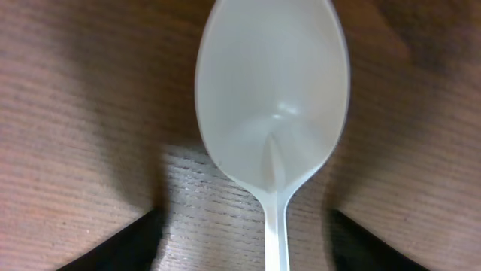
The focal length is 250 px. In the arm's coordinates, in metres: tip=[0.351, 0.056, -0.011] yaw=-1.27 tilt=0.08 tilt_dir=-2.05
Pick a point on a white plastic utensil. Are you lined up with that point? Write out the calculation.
White plastic utensil: pixel (273, 71)
Spot straight below the gripper: (239, 216)
Gap right in the picture: about 0.008 m
Gap up in the picture: about 0.060 m
Picture right, in the arm's axes = (cos(yaw), sin(yaw)) = (cos(-1.27), sin(-1.27)) = (0.296, -0.955)
Picture up, in the arm's axes = (-sin(yaw), cos(yaw)) = (0.955, 0.296)
Move = gap right * picture right + gap up * picture up = 0.008 * (0.296, -0.955) + 0.060 * (0.955, 0.296) = (0.060, 0.010) m
Goal = tip + move = (0.351, 0.056) + (0.060, 0.010) = (0.411, 0.066) m
Length of the move = sqrt(0.060^2 + 0.010^2) = 0.061 m
Lined up (within 0.02 m)? 0.061 >= 0.02, so no
